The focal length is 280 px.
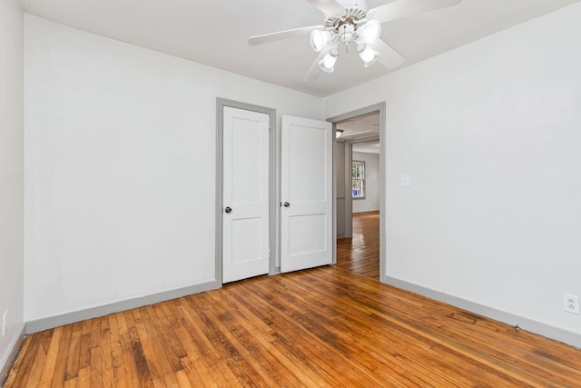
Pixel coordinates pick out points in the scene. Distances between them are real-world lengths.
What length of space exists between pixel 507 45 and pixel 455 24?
490 millimetres

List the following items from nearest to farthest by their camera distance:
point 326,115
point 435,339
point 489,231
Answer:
point 435,339, point 489,231, point 326,115

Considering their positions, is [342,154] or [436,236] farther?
[342,154]

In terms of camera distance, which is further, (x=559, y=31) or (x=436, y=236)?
(x=436, y=236)

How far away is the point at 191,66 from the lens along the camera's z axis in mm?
2928

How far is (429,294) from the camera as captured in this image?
2.84 meters

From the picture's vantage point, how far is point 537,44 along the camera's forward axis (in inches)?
84.7

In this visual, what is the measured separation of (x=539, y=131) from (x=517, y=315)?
1.48 meters

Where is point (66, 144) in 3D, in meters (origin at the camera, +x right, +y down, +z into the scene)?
(-1.85, -0.40, 2.29)

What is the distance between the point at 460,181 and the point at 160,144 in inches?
115

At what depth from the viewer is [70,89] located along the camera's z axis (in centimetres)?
231

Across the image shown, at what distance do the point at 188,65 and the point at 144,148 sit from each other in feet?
3.26

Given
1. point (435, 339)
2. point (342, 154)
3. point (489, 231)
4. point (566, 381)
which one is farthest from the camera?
point (342, 154)

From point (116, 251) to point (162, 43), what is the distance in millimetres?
1944

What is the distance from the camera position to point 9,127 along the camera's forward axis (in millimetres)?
1795

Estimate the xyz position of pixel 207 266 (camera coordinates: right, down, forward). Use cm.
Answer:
(-91, 80, 305)

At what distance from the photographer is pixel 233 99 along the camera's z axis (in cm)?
323

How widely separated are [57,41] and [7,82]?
74 cm

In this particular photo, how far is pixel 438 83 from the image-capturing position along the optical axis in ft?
9.12

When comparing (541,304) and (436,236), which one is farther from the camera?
(436,236)

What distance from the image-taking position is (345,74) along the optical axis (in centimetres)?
321

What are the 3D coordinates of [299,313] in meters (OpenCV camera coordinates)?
(0.08, 1.06, 2.49)

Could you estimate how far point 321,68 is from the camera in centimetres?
192
